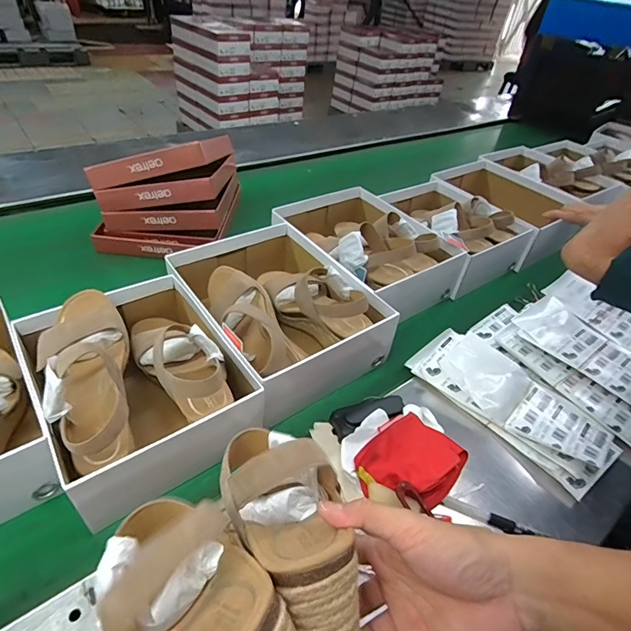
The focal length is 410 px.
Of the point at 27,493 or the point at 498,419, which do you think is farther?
the point at 498,419

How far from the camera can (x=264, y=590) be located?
216 mm

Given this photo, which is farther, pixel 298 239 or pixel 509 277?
pixel 509 277

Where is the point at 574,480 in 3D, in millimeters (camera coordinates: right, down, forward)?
(328, 209, 516)

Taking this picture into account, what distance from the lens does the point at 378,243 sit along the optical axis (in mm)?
750

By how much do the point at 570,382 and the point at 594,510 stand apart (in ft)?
0.70

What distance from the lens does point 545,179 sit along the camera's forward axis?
3.575 feet

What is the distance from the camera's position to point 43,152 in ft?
3.65

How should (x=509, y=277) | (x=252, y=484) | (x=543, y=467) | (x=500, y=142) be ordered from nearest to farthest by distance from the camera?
(x=252, y=484) → (x=543, y=467) → (x=509, y=277) → (x=500, y=142)

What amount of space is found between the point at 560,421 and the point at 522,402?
0.06 m

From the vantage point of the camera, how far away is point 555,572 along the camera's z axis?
0.24m

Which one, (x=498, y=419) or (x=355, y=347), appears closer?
(x=498, y=419)

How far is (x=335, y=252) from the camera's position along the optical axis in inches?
28.77

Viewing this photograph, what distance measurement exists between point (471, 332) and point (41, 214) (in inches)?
38.12

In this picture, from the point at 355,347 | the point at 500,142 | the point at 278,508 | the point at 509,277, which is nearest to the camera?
the point at 278,508

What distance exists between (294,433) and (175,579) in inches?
9.46

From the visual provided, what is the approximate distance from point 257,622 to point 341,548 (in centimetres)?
5.8

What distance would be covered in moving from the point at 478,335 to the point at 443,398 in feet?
0.53

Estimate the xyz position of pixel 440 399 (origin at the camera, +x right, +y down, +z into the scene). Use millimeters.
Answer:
(190, 128, 618)

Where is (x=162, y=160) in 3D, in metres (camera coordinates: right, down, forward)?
(-0.273, -0.277, 0.728)

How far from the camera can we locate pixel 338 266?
0.67 m

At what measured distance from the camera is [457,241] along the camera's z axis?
2.624 ft

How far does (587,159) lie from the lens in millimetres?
1223
